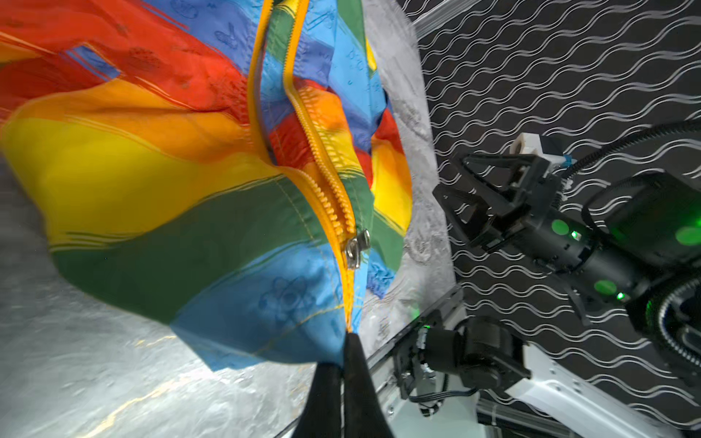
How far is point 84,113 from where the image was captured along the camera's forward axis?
0.465 ft

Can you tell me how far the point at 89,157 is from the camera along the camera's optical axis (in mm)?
140

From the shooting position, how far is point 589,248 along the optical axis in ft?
0.771

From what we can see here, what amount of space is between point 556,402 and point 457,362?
0.114 metres

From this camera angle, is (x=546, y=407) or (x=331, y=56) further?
(x=546, y=407)

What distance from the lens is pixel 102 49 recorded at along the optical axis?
0.155 meters

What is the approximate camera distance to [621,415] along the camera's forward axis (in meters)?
0.296

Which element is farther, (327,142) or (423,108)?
(423,108)

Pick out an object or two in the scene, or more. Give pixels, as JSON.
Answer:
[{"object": "orange zipper band", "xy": [333, 205]}, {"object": "metal slider", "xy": [356, 248]}]

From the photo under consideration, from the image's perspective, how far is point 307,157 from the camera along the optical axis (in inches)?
6.95

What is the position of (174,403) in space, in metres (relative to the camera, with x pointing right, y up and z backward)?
(-0.118, -0.128, -0.169)

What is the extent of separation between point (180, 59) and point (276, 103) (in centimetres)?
7.4

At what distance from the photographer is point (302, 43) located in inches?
9.52

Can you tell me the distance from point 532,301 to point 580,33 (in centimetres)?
56.3

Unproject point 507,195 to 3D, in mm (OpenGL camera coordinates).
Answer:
(160, 10, -241)

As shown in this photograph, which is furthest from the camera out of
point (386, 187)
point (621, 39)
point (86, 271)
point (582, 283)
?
point (621, 39)

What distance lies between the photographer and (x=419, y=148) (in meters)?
0.624

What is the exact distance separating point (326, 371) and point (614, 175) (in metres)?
0.682
